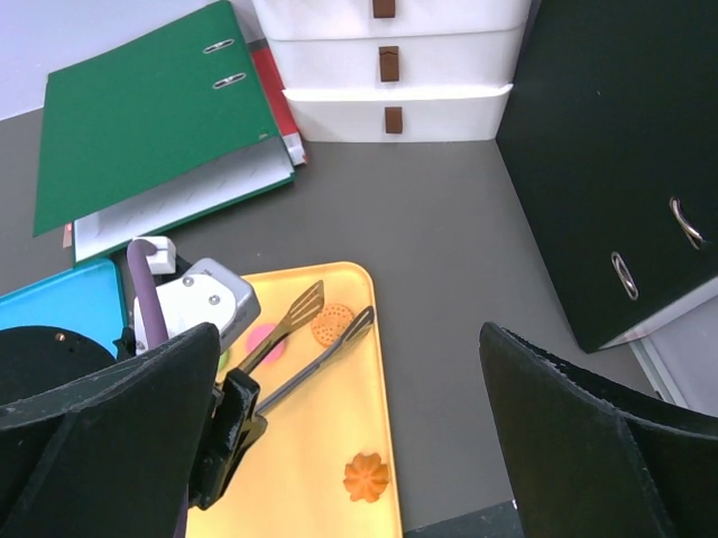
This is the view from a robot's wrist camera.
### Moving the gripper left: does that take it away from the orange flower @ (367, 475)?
Yes.

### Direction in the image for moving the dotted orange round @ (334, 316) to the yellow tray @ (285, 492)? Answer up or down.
Down.

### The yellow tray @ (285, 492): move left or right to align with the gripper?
Right.

